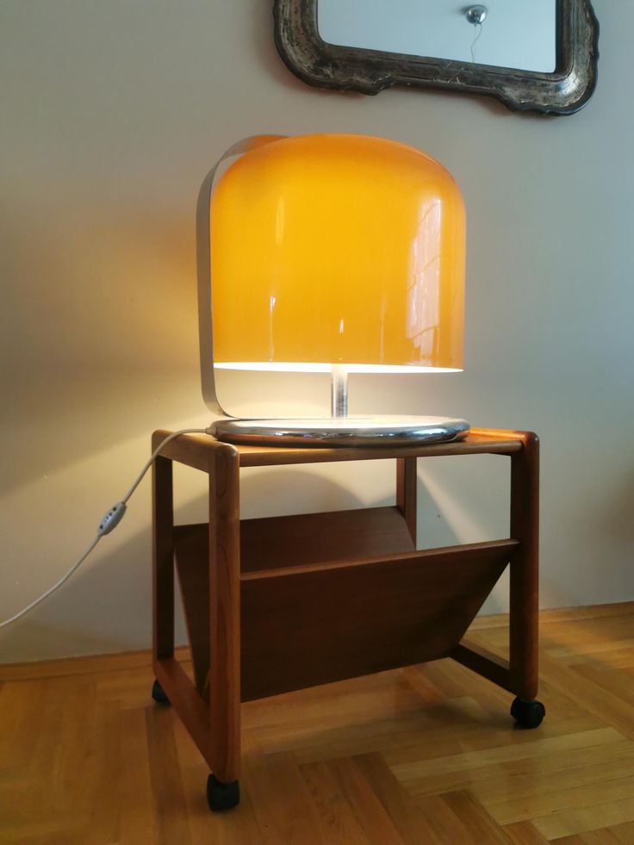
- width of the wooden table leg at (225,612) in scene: 4 centimeters
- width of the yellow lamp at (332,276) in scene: 37 centimeters
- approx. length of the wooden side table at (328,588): 57 centimeters
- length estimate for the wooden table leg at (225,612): 44 centimeters
